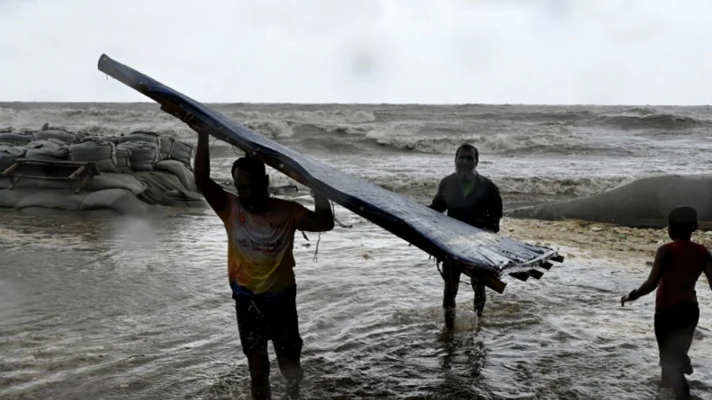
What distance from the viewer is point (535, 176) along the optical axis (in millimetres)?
16881

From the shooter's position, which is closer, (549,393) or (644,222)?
(549,393)

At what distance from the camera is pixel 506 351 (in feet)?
15.6

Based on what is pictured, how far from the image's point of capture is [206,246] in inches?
336

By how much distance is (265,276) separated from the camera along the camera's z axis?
3367 millimetres

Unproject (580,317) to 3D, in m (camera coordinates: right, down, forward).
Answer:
(1.83, 0.96, 5.50)

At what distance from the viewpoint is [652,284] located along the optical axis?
3742mm

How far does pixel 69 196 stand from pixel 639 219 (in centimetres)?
875

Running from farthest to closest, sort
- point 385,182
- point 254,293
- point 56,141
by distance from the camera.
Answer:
point 385,182, point 56,141, point 254,293

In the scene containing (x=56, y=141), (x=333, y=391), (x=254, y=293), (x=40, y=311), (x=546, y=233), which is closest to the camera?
(x=254, y=293)

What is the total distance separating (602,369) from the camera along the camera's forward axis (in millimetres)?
4306

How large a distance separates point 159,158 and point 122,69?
359 inches

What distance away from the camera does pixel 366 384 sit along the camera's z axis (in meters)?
4.18

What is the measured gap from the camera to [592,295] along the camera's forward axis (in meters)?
6.22

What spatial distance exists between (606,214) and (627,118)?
24974mm

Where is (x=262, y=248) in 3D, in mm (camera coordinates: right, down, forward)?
(-453, 235, 3362)

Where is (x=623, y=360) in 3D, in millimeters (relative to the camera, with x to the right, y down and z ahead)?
(1767, 1063, 4453)

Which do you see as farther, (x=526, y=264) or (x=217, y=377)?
(x=217, y=377)

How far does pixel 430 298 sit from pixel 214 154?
57.4 feet

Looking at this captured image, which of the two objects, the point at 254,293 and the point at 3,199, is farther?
the point at 3,199

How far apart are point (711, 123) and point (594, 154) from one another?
1313 cm

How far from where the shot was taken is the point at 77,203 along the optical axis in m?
10.6

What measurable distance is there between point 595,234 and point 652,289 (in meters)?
5.91
